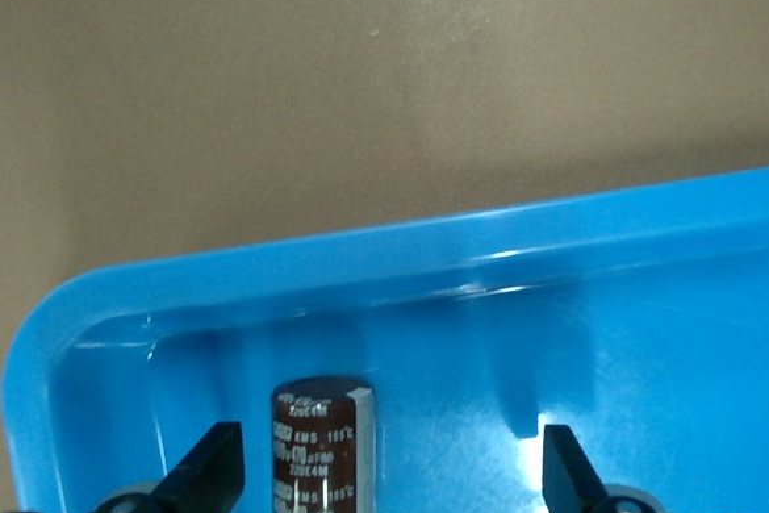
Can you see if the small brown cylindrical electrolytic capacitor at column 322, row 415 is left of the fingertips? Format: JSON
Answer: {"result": true}
